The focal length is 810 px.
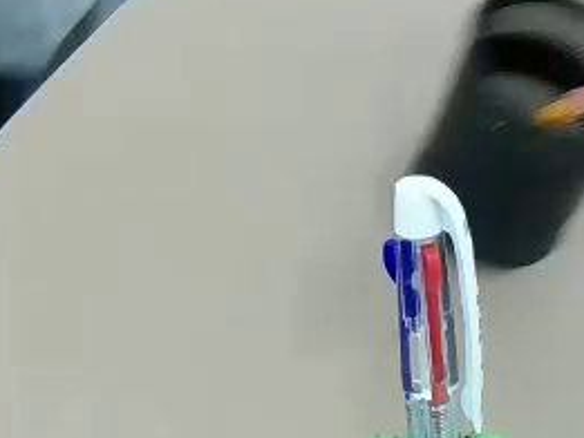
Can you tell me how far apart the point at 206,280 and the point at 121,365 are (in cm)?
5.1

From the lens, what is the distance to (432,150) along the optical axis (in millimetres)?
344

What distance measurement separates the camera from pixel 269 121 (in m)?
0.385

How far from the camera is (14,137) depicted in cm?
36.4

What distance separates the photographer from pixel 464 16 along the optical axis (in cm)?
44.2

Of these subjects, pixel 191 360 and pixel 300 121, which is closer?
pixel 191 360

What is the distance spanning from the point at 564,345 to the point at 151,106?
0.221 m

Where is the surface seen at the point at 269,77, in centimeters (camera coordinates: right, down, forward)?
(-1.2, -7.1, 40.0)

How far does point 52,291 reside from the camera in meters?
0.327

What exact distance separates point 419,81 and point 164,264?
0.166 metres

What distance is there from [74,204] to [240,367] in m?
0.104

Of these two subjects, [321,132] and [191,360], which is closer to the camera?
[191,360]

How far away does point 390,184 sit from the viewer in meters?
0.374

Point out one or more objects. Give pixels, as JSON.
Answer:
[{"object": "white-silver pen", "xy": [430, 296]}]

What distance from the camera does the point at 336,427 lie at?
0.309 metres

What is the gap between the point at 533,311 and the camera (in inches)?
13.63

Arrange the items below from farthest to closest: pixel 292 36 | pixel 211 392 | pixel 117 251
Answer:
pixel 292 36 > pixel 117 251 > pixel 211 392

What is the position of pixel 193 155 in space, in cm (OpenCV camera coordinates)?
(-4.5, -2.9, 37.0)
